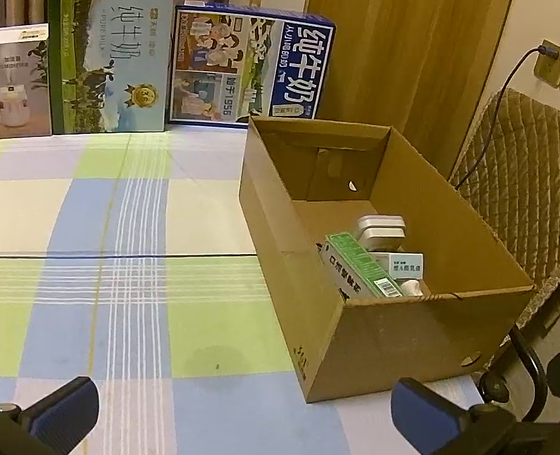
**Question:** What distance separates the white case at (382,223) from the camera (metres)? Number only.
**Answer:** 0.537

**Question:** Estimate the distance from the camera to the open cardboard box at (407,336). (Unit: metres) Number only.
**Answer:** 0.358

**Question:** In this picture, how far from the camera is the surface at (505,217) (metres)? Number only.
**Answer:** 0.881

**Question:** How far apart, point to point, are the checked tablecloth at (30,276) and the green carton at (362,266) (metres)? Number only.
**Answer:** 0.359

